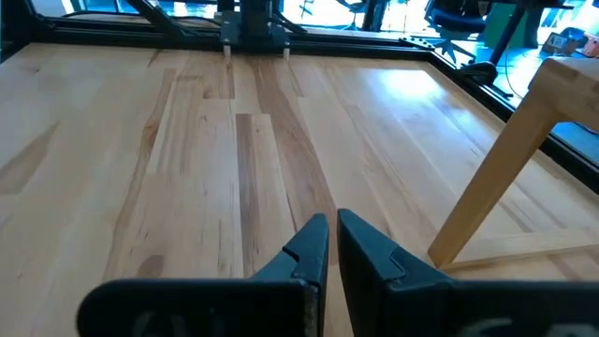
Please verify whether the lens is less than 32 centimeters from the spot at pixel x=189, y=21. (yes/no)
No.
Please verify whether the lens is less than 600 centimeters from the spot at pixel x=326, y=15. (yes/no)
Yes.
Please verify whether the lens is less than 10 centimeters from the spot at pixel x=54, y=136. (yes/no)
No.
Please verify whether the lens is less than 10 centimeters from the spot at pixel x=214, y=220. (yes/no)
No.
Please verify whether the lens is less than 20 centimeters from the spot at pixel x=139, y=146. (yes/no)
No.
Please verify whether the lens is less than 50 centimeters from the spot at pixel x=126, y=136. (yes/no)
Yes.
